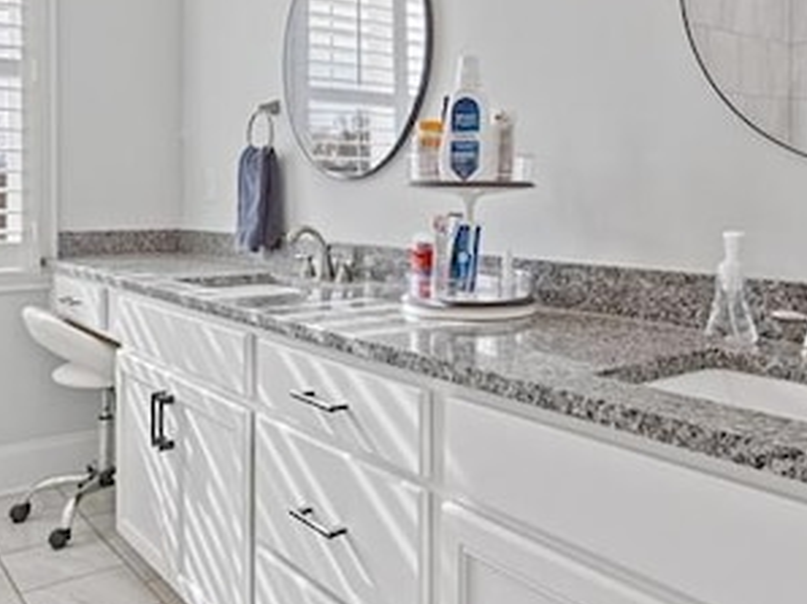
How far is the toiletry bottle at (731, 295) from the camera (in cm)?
141.3
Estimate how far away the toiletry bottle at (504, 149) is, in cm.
178.4
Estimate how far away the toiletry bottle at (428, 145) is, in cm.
183.7
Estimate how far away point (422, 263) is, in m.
1.793
